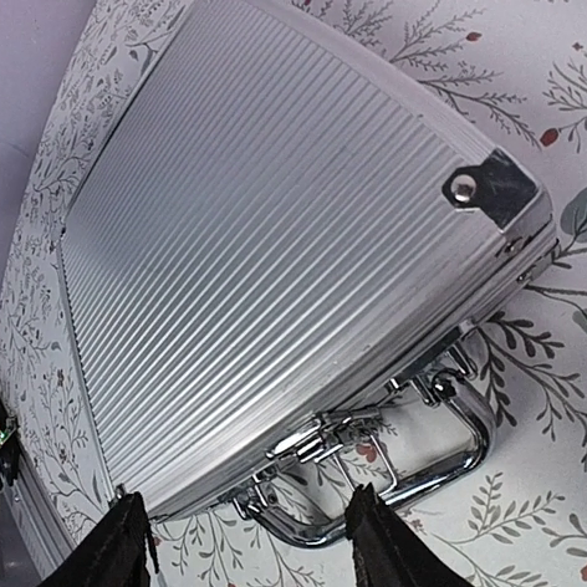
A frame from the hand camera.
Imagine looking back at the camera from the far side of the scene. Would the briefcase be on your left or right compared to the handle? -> right
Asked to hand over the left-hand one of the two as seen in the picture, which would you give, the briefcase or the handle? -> the briefcase
